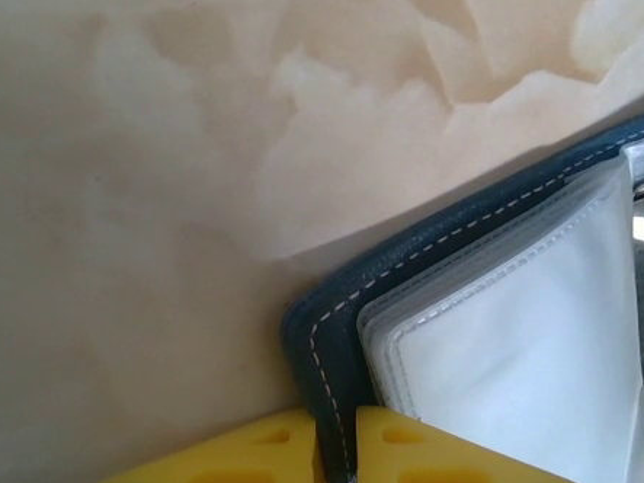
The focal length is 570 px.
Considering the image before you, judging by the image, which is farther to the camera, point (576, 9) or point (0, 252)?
point (576, 9)

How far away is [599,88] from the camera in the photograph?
10.3cm

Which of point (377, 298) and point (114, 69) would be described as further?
point (377, 298)

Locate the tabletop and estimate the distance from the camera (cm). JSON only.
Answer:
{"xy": [95, 162], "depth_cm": 6.6}

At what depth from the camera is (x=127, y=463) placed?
0.080m

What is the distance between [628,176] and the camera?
0.340ft

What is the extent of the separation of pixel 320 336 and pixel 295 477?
20mm

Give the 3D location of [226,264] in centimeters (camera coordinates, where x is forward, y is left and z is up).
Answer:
(7.8, 1.3, -0.3)

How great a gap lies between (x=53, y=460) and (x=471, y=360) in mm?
61

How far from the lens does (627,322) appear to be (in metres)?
0.110

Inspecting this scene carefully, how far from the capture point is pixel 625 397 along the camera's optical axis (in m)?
0.116

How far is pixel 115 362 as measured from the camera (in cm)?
7.4

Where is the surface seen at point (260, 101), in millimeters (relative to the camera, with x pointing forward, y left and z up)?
(73, 8, 18)

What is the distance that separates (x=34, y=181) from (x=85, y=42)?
0.016 m

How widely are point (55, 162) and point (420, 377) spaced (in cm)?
5.8

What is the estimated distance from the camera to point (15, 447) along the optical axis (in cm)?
7.2

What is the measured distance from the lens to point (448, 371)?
0.291 ft

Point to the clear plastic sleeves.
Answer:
(516, 351)
